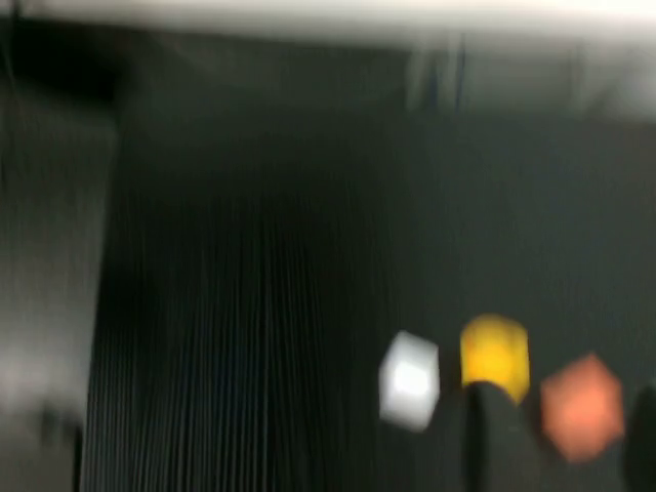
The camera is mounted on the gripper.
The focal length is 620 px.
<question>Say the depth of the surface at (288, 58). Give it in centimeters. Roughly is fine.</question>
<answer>About 64 cm.</answer>
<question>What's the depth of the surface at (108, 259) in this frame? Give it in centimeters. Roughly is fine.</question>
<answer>About 53 cm.</answer>
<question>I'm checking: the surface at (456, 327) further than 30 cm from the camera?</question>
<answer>Yes.</answer>
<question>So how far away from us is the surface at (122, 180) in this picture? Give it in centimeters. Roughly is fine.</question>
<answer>About 56 cm.</answer>
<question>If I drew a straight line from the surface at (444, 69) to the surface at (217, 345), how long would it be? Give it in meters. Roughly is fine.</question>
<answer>About 0.38 m.</answer>
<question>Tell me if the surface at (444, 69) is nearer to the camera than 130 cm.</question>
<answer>Yes.</answer>
